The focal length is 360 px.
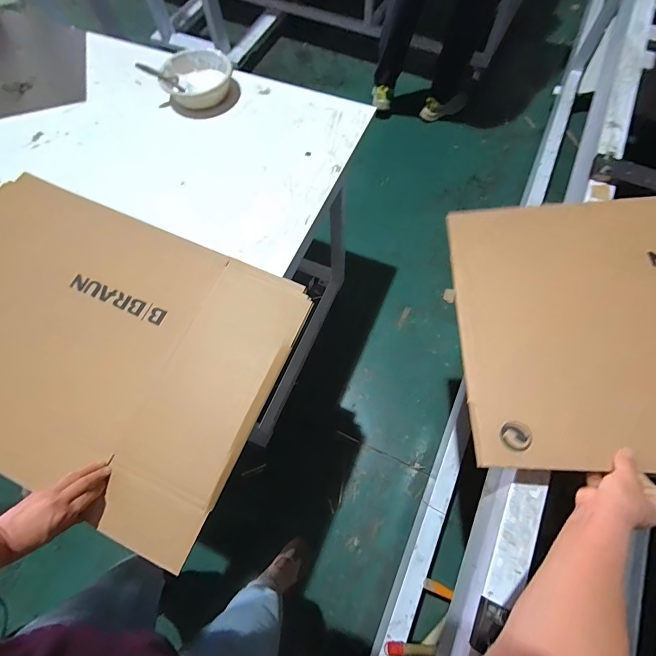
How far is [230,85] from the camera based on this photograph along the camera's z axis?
1.003m

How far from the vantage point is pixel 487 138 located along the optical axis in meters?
1.820

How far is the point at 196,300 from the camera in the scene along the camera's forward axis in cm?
70.2

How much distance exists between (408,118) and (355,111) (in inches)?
47.72

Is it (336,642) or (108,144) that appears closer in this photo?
(108,144)

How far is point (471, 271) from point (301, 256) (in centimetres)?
38.3

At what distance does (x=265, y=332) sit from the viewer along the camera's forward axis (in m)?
0.783

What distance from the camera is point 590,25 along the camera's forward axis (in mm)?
1612

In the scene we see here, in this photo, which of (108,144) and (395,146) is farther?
(395,146)

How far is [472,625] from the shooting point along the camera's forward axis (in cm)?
49.4

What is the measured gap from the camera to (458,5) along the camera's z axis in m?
1.553

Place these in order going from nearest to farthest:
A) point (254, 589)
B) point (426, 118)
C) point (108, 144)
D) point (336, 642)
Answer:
1. point (254, 589)
2. point (108, 144)
3. point (336, 642)
4. point (426, 118)

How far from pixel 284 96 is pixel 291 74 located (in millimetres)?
1544

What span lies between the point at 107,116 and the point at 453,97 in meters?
1.613

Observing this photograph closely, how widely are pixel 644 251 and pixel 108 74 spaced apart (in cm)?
144.4

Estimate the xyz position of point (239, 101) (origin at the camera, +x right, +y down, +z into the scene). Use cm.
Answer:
(-25.1, -64.2, 101.5)

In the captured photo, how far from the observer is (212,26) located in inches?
75.70

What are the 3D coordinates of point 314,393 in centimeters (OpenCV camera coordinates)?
(-5.4, 25.7, 139.9)

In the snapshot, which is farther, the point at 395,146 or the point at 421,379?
the point at 395,146

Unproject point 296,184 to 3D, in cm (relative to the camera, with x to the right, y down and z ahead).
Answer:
(-7.6, -34.9, 87.3)

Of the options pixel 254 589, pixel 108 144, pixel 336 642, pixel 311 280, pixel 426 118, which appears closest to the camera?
pixel 254 589

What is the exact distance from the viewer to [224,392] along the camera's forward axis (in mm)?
759

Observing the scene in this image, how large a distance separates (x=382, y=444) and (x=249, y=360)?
718 millimetres
